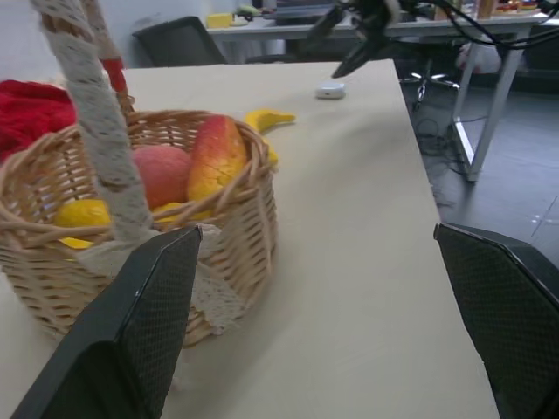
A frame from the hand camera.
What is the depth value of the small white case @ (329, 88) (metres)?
Its depth is about 0.603 m.
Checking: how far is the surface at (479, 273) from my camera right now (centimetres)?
The camera is 8.0 cm from the surface at (479, 273).
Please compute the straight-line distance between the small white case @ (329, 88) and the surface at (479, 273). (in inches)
My estimate is 22.6 in.
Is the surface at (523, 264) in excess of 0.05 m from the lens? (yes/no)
yes
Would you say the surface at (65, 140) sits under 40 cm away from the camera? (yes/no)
yes
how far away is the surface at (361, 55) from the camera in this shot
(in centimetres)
47.3 cm.
